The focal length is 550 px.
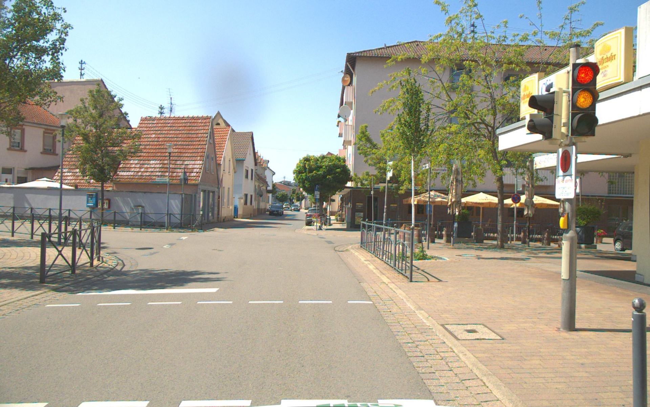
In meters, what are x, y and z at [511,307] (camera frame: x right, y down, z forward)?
(2.62, 1.47, 7.89)

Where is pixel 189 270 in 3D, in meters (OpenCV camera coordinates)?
(-3.42, 1.61, 13.23)

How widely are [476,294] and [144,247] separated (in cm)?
1472

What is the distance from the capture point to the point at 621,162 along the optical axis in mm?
15838

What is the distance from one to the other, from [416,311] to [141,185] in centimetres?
3407

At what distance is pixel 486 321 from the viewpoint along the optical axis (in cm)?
699

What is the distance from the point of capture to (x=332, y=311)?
25.0 feet

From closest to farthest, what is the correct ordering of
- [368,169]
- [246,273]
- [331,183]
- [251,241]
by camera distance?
[246,273], [251,241], [331,183], [368,169]

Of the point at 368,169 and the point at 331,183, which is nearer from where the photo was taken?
the point at 331,183

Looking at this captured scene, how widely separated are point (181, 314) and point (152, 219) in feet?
90.9

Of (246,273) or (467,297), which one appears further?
(246,273)

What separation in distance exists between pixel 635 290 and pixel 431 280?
3506 mm

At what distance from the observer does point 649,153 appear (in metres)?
10.7

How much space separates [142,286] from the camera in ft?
33.7

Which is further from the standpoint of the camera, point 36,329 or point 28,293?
point 28,293

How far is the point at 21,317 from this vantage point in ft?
23.9

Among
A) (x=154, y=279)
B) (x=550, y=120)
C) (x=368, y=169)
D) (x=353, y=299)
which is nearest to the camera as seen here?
(x=550, y=120)

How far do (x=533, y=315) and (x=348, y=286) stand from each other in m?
3.60

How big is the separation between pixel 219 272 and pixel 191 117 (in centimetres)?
3038

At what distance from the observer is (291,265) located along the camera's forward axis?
14.0 meters

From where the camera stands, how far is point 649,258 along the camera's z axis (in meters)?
10.7

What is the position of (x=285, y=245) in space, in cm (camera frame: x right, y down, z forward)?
(-178, 168, 2154)

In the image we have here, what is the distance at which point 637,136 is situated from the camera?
34.4 feet
